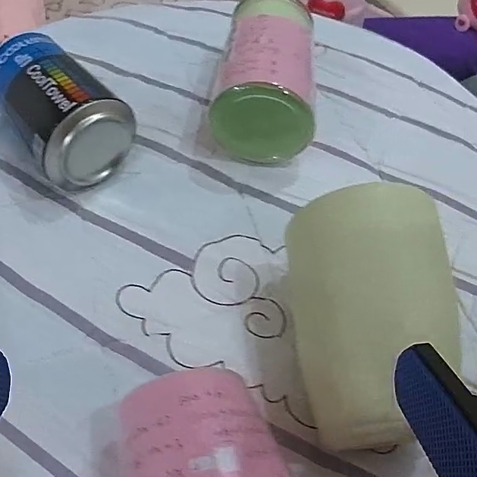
> Sliding a ruler held flat across the picture from its top edge downward, which of the green lid or the cup does the ruler reach first?
The green lid.
> Which side of the cup do I nudge, right or left, so it ends up farther from the middle of the image?
Left.
> After flipping this image so left swaps with right, is the cup on the right or left?
Left.
> Scanning this photo from bottom to top, which of the green lid or the cup do you reach last?
The green lid.
> A robot ignoring depth compares the image sizes of the cup and the green lid. Would it overestimate or underestimate the true size of the cup relative to the green lid?
Overestimate.
